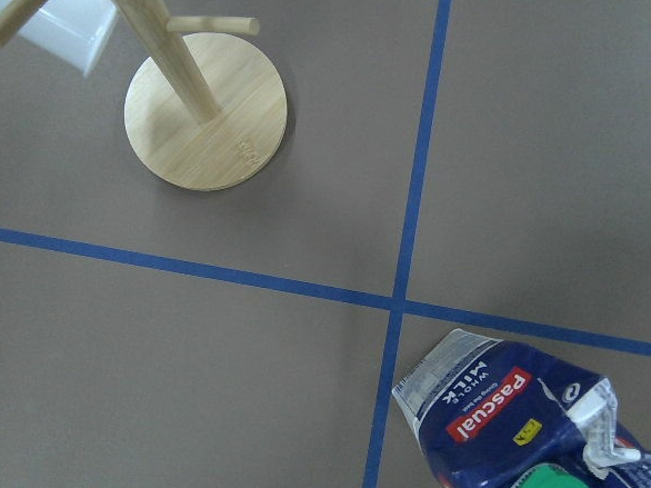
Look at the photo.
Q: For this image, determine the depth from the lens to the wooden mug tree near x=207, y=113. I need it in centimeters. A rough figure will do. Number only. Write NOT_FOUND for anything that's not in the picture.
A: 38
